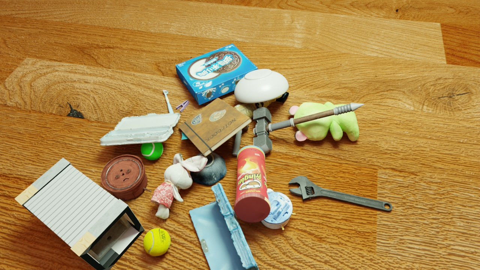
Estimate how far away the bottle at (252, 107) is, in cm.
111.1
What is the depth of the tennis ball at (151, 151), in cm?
102.7
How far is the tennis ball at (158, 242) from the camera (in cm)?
85.0
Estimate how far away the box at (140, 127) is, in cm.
105.7
